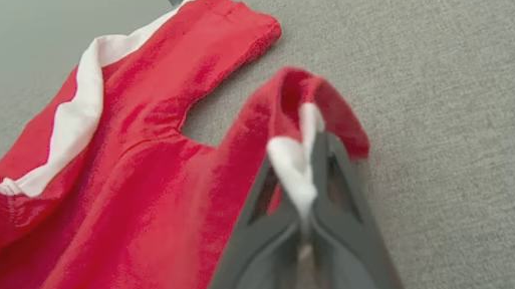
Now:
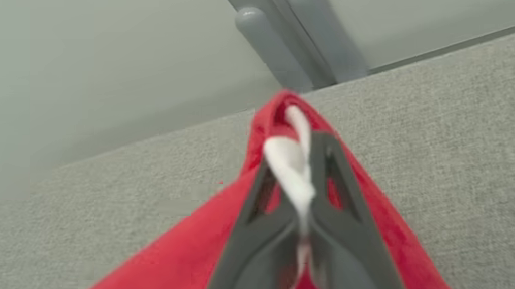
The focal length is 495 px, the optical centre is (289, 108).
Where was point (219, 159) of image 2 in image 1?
[152, 14]
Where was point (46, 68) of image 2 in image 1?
[26, 54]
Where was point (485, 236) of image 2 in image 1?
out of view
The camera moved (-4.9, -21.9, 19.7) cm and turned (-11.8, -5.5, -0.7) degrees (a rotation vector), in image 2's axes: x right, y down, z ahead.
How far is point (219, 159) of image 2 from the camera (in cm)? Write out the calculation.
In image 1: (152, 14)
Lens distortion: small
Corrected for the turn = (152, 14) rotated by (11.8, 5.5, 0.7) degrees = (197, -96)
Shift in y = -96 - 159 = -255 px
Pixels from centre = -96 - 108 = -204 px
Depth = (focal length * move down - pixels from centre * move ahead) / shift = (495 * (-21.9) - (-204) * 19.7) / (-255) = (-10840.5 - (-4018.8)) / (-255) = -6821.7 / (-255) = 26.8 cm
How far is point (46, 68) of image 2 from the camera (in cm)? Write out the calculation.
In image 1: (26, 54)
Lens distortion: small
Corrected for the turn = (26, 54) rotated by (11.8, 5.5, 0.7) degrees = (75, -51)
Shift in y = -51 - 68 = -119 px
Pixels from centre = -51 - 108 = -159 px
Depth = (focal length * move down - pixels from centre * move ahead) / shift = (495 * (-21.9) - (-159) * 19.7) / (-119) = (-10840.5 - (-3132.3)) / (-119) = -7708.2 / (-119) = 64.8 cm
